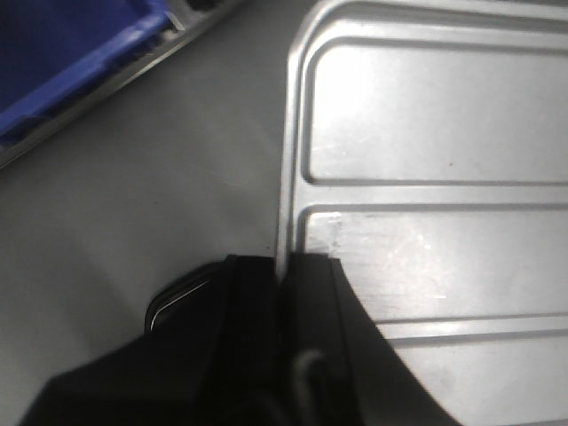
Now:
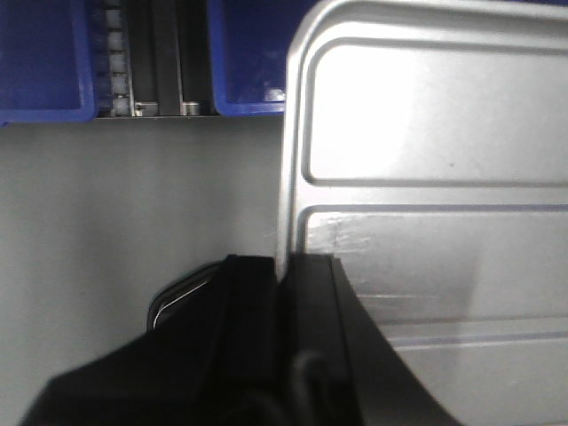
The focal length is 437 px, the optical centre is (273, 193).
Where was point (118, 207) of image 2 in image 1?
[116, 208]
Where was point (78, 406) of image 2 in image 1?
on the gripper
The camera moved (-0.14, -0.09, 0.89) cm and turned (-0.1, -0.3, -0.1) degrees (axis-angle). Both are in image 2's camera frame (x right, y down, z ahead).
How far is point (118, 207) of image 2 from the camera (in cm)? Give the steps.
Match in image 1: (116, 208)
Lens distortion: small
Corrected for the turn = (116, 208) rotated by (0.1, 0.3, 0.1) degrees = (119, 207)
Parallax in x = 119 - 118 = 1 px, too small to triangulate
Depth ≈ 93.3 cm
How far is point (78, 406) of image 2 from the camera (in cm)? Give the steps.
Match in image 1: it moves with the camera, so can't triangulate
Depth ≈ 5.5 cm
